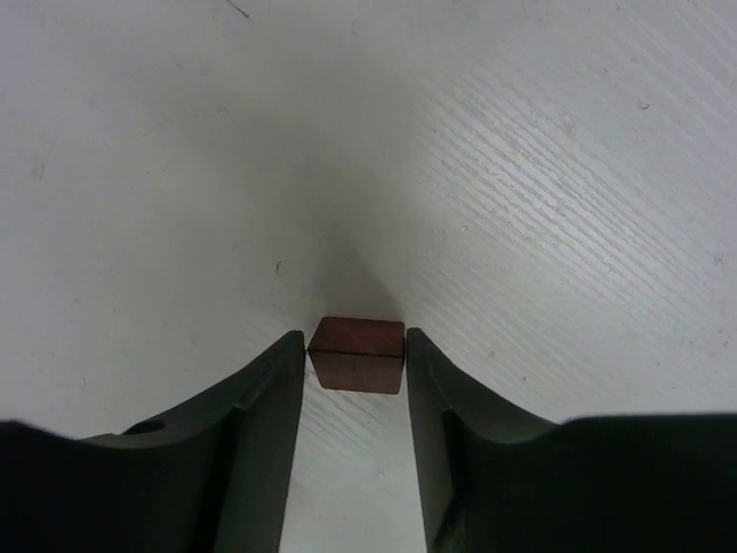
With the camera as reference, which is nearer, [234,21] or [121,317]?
[234,21]

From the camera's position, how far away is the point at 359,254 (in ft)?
0.507

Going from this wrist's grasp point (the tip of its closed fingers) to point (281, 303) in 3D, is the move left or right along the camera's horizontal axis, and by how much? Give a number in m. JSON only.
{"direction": "left", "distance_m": 0.026}

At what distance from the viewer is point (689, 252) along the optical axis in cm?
14.7

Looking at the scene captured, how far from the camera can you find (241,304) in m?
0.163

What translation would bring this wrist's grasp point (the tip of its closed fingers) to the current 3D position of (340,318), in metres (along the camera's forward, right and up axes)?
(0.011, -0.005, 0.006)

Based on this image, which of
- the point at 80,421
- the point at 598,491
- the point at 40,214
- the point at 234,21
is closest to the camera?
the point at 598,491

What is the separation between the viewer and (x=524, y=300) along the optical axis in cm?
15.5

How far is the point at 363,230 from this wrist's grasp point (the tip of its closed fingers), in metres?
0.036

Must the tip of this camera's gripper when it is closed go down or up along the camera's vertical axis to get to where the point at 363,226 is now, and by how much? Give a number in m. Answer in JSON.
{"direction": "up", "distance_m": 0.037}

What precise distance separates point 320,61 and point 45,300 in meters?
0.133

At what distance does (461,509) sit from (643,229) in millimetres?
121

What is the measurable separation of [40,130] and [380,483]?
17.6 centimetres

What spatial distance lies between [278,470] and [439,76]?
0.395 ft

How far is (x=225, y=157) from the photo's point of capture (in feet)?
0.487

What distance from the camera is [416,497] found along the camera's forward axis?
0.181 m

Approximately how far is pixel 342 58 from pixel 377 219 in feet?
0.165

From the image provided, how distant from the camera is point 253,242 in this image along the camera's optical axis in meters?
0.156

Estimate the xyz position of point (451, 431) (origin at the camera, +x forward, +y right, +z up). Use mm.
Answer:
(72, 13, -24)

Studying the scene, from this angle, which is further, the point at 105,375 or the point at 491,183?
the point at 105,375

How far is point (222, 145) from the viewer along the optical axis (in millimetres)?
147

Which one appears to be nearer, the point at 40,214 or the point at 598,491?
the point at 598,491

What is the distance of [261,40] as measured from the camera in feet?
0.451

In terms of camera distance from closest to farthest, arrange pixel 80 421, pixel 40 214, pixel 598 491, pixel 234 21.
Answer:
pixel 598 491, pixel 234 21, pixel 40 214, pixel 80 421

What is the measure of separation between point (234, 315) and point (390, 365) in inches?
2.37

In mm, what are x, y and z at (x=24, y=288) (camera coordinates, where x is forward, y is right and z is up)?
(167, -128, -3)

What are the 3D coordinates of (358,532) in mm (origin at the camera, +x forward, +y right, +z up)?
(188, -5, -105)
